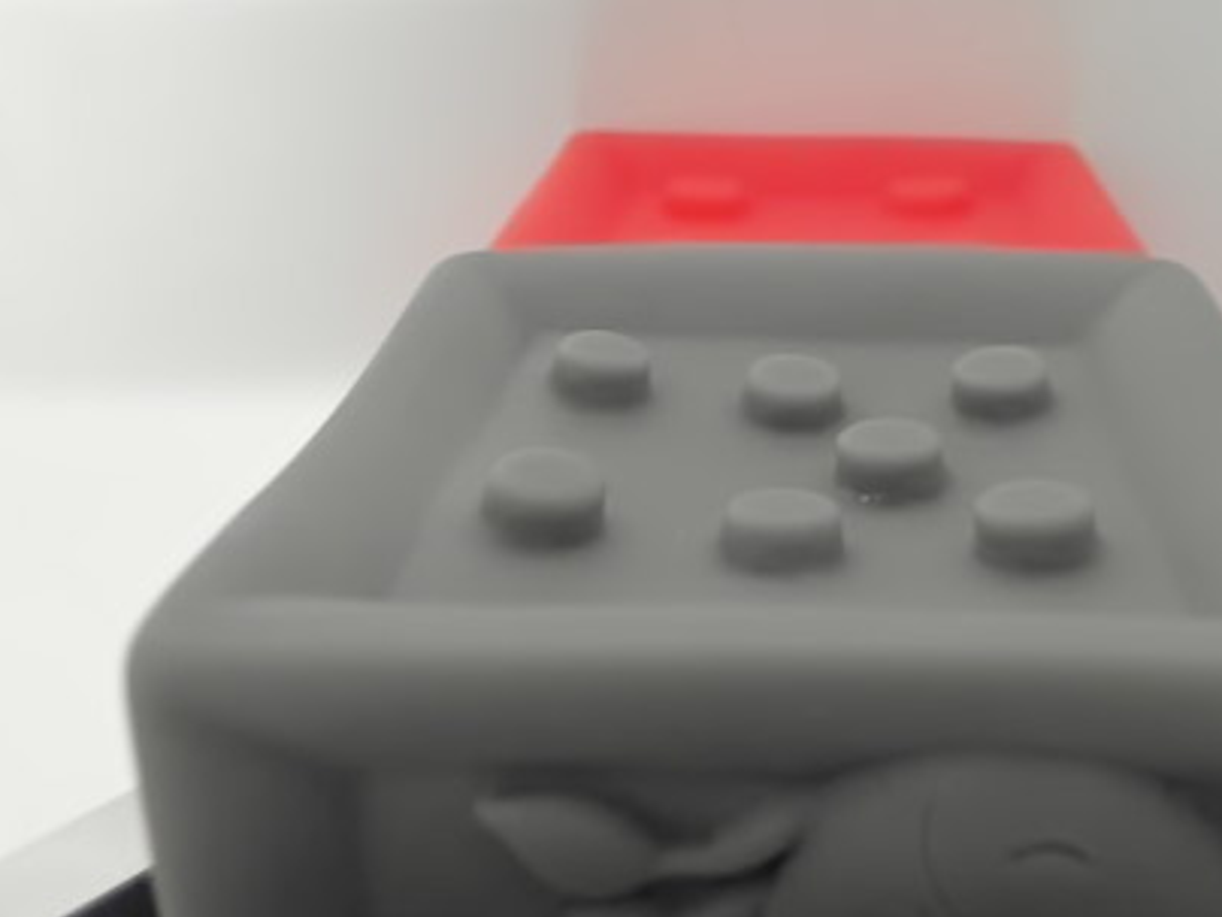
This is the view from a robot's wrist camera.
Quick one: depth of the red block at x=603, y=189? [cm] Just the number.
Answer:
14.9
